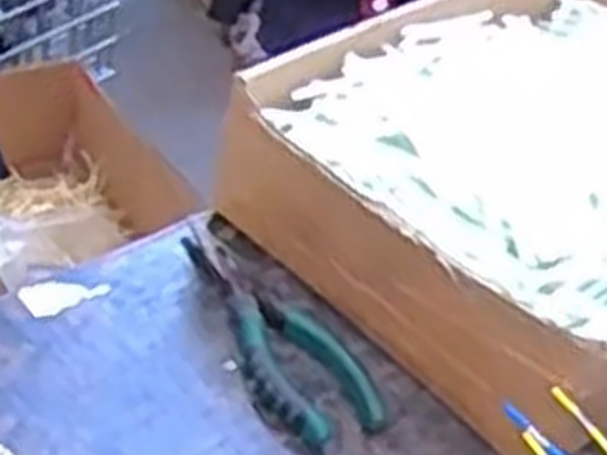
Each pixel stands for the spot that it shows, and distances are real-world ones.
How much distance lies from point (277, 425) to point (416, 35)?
10.22 inches

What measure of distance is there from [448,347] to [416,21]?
0.723 feet

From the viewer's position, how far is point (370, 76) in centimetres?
75.5

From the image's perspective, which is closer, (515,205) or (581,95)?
(515,205)

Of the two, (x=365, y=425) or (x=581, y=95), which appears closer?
(x=365, y=425)

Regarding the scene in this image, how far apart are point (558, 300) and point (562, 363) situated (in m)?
0.052

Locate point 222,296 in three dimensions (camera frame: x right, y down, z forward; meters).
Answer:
(-0.043, 0.036, 0.709)

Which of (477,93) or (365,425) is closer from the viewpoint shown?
(365,425)

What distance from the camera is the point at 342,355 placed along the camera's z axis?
0.704m

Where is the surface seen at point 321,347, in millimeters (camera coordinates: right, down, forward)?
(8, 62, 702)

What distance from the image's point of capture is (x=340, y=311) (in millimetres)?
734

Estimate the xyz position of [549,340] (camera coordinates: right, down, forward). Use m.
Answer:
(0.107, 0.050, 0.628)

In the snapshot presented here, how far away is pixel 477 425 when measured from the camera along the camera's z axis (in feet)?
2.234

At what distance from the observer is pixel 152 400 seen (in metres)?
0.651

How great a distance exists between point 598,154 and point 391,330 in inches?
5.91

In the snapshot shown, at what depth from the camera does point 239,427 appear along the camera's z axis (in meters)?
0.649

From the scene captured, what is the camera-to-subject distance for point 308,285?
2.429ft

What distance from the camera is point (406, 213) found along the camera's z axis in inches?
26.73

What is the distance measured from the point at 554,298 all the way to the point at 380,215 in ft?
0.296

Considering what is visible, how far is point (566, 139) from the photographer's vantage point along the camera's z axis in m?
0.750

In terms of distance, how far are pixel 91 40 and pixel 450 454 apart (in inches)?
41.42
